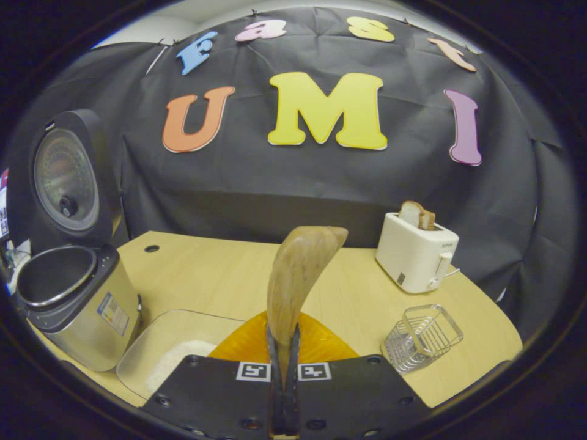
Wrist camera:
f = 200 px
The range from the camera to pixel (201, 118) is 585 mm.
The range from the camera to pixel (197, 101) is 571 mm.
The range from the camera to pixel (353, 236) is 632 mm.
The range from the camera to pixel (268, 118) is 548 mm.
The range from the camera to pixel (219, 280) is 438 mm.
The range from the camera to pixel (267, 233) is 672 mm.
